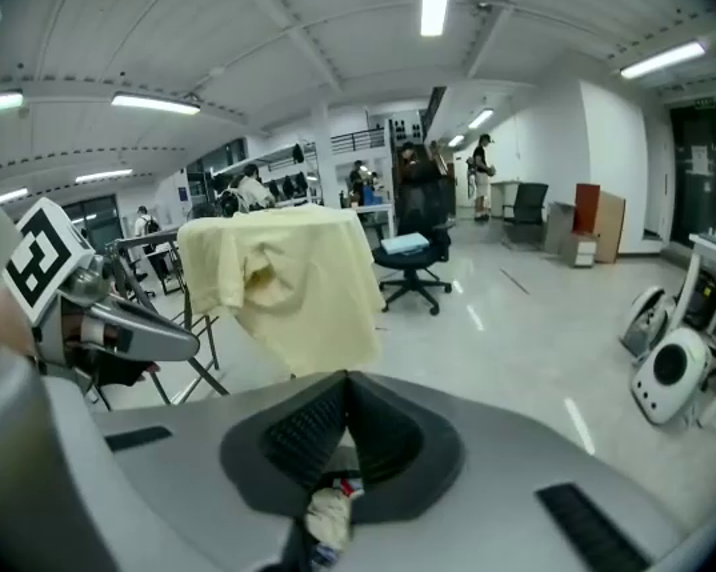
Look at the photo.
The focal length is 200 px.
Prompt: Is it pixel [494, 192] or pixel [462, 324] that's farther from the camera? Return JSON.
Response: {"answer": "pixel [494, 192]"}

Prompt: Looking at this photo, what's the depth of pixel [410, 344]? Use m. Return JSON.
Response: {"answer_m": 1.20}

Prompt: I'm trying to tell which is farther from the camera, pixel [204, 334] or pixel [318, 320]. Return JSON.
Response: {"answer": "pixel [204, 334]"}

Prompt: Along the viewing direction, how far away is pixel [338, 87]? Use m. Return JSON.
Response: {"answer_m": 2.20}

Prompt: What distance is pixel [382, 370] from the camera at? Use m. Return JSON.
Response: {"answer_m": 1.05}

